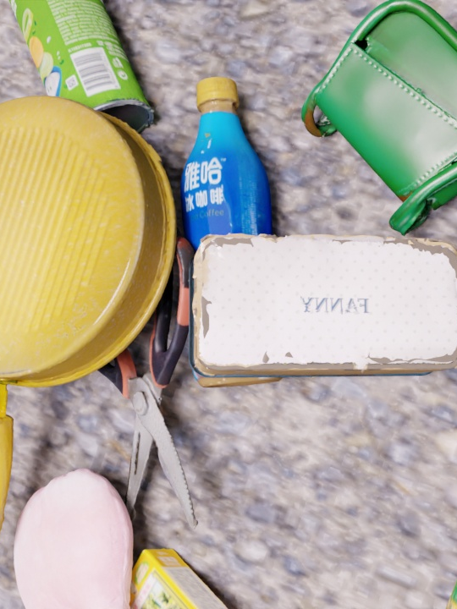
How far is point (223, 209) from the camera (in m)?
0.517
